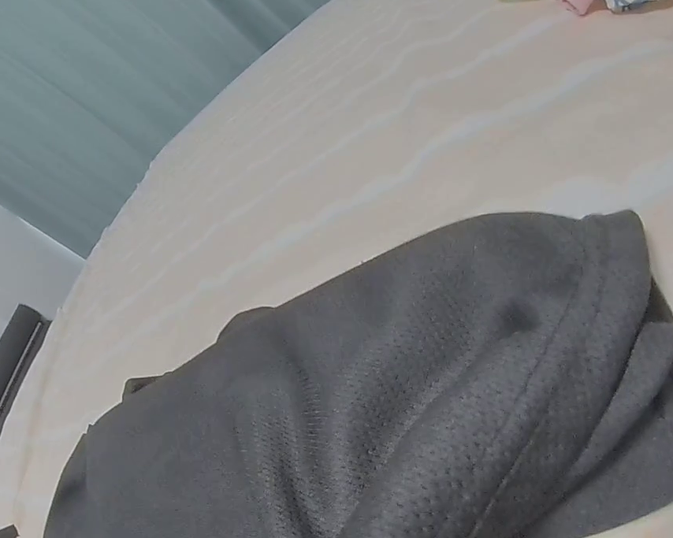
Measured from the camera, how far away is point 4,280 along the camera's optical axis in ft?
6.393

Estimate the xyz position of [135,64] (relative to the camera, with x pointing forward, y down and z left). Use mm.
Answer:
(1556, -873, 785)

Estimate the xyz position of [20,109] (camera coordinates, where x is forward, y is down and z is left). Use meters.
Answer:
(1.642, -0.848, 1.441)

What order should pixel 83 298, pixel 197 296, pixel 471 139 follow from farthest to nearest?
pixel 83 298 → pixel 197 296 → pixel 471 139

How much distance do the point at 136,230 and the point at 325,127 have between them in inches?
20.16

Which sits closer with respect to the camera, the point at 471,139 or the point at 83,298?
the point at 471,139

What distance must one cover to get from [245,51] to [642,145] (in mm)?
1609

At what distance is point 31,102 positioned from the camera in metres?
1.627

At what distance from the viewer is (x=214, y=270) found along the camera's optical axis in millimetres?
297

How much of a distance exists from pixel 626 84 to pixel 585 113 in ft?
0.078

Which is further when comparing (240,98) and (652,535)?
(240,98)

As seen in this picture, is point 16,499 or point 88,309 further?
point 88,309

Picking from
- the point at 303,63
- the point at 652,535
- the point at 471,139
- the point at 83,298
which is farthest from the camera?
the point at 83,298

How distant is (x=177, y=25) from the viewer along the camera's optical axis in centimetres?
142.5

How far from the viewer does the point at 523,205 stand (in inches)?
5.49

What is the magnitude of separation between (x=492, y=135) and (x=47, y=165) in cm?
234.3

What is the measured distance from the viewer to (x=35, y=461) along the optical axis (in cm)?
37.0

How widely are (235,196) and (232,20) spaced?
4.421ft

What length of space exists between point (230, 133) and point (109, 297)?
0.977 ft

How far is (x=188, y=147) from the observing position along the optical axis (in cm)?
89.4

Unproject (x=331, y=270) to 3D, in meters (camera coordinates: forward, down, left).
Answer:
(0.194, 0.001, 0.002)

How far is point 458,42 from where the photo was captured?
10.73 inches

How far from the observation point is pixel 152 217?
65.7 centimetres
